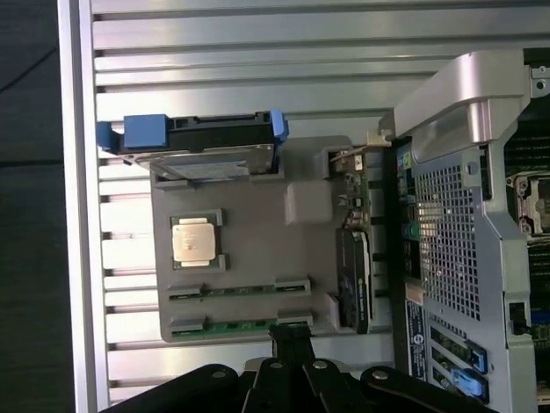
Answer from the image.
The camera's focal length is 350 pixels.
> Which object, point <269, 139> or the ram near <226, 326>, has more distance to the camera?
The ram near <226, 326>.
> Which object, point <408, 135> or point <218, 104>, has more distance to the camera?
Point <218, 104>.
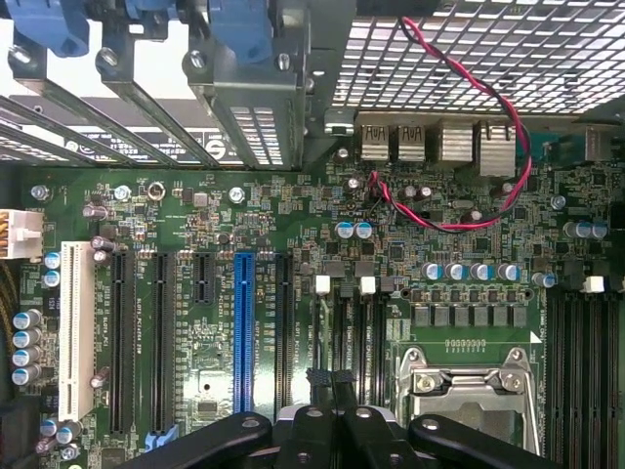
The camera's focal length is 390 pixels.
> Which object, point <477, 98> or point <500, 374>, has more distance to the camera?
Point <500, 374>.
